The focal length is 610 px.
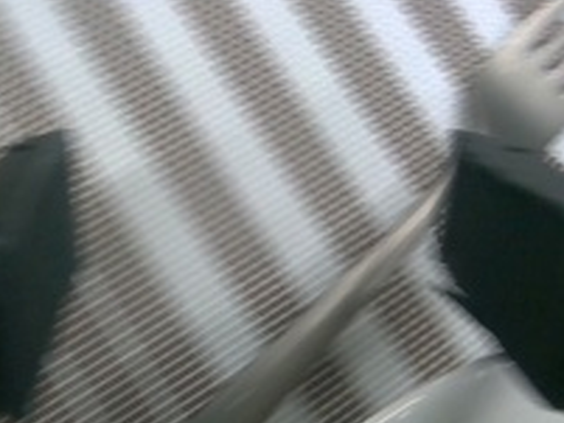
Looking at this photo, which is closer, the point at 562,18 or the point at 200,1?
the point at 200,1

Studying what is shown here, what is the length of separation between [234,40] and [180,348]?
6.5 cm

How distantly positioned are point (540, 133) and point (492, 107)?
1.2cm

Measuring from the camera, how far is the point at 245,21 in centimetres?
13.2

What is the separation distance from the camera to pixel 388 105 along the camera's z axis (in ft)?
0.447

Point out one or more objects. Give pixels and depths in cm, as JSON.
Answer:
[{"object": "fork", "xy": [413, 217], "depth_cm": 13.2}]

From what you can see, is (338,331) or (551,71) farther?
(551,71)

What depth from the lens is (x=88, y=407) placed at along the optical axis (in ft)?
0.357

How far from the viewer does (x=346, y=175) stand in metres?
0.131

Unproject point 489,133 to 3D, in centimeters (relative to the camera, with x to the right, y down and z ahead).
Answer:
(4.5, -1.7, 14.0)

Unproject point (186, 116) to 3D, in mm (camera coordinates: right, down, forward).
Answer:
(-20, -20, 125)

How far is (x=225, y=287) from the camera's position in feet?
0.393

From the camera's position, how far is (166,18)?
12.8 centimetres

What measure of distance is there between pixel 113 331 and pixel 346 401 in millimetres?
48

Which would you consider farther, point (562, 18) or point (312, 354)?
point (562, 18)

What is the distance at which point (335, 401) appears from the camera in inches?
4.74

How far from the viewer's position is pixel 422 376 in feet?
0.413
